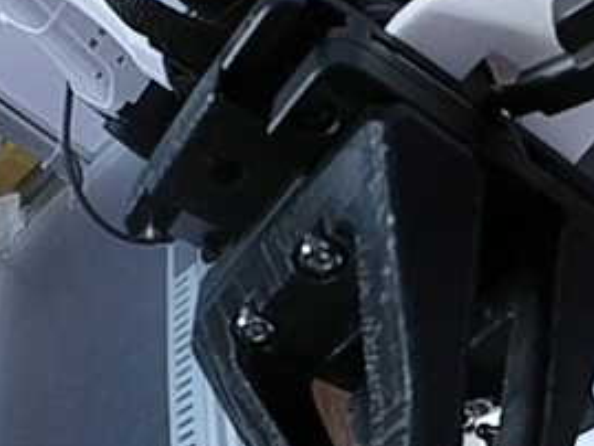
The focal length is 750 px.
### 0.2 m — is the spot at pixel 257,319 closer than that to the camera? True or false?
True.

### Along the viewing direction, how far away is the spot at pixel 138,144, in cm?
~57.8 cm.

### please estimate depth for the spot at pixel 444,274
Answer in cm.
~10.8 cm.

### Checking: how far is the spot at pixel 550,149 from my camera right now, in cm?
~15.1 cm.

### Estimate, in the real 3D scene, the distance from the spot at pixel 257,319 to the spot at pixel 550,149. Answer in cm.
~7.1 cm.

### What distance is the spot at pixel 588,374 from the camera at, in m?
~0.117 m.

